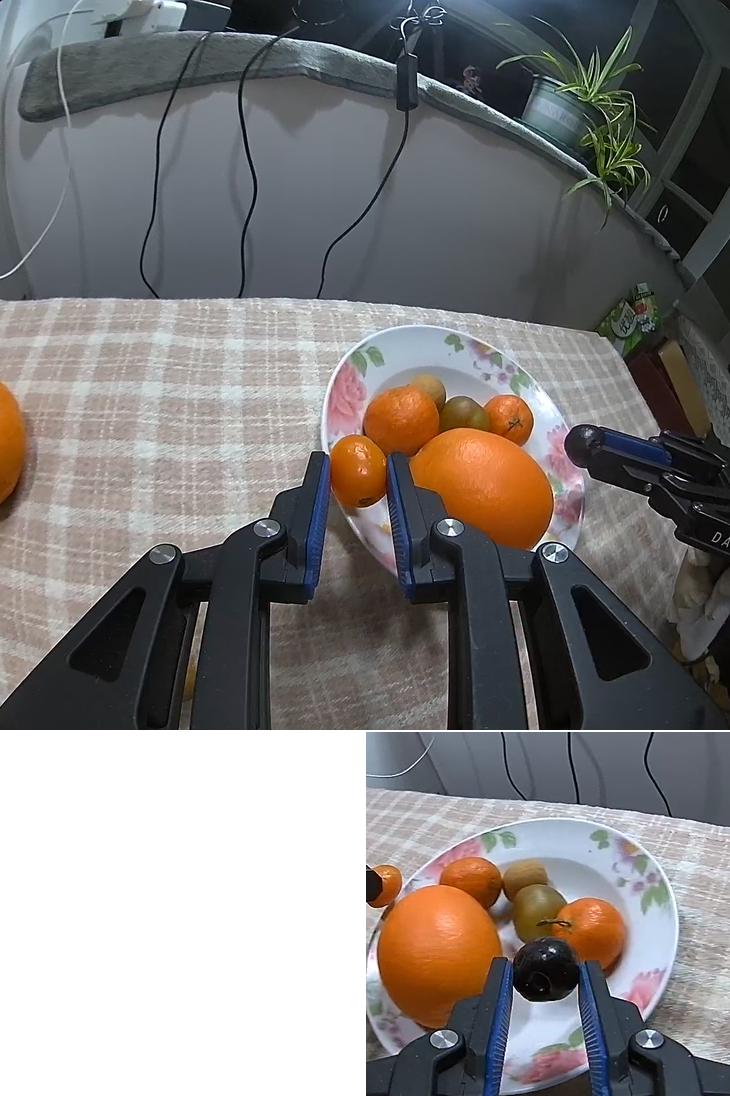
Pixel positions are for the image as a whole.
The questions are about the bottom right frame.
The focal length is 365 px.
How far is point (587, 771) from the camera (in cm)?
49.6
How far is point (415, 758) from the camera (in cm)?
62.3
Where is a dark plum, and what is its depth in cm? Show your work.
Pixel: (545, 970)
Opposite edges: (546, 937), (546, 1002)
Size in the image = 1002 − 937 = 65 px
Actual size ≈ 2.3 cm
Depth = focal length × actual size / size in the image = 365 × 2.3 / 65 = 12.9 cm
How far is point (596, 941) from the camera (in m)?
0.170
